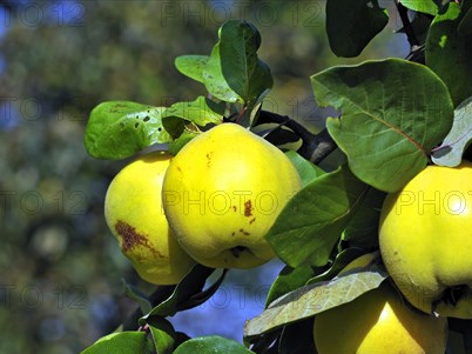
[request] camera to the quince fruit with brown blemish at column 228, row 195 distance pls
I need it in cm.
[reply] 77.8
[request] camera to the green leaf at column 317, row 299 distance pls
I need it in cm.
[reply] 75.3
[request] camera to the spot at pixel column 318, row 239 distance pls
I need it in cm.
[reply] 76.0
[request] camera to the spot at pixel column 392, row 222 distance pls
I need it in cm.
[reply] 75.0
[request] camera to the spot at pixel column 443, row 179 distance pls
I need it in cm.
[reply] 74.4
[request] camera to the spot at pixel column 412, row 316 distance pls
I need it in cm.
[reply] 80.0
